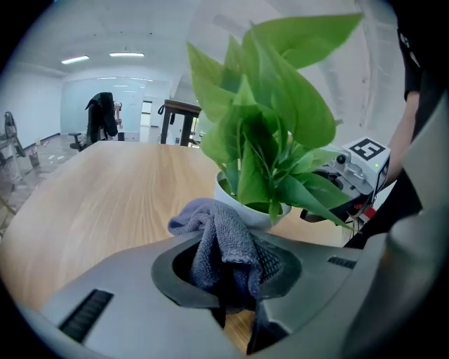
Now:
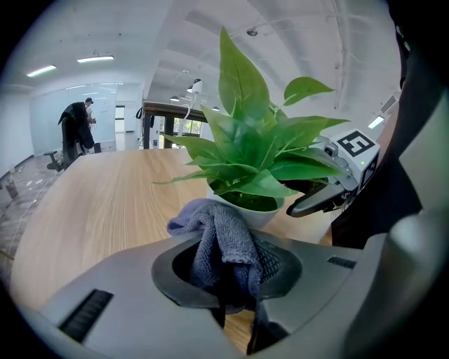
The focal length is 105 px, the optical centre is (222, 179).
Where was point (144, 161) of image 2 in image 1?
[157, 155]
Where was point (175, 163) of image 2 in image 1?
[183, 161]
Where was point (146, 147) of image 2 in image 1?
[162, 142]
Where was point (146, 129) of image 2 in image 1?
[165, 125]
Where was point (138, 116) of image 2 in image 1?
[160, 112]
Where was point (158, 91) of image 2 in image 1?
[185, 91]
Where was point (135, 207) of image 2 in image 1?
[131, 195]
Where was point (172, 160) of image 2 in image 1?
[182, 158]
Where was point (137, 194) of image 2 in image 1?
[137, 183]
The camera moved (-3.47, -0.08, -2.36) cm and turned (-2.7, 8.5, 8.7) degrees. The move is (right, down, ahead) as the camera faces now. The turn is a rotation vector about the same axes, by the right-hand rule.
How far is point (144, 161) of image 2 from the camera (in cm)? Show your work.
Match in image 1: (157, 155)
Lens distortion: too large to triangulate
Estimated depth ≈ 38.2 cm
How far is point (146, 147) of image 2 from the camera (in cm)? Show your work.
Match in image 1: (162, 142)
Lens distortion: too large to triangulate
Estimated depth ≈ 60.3 cm
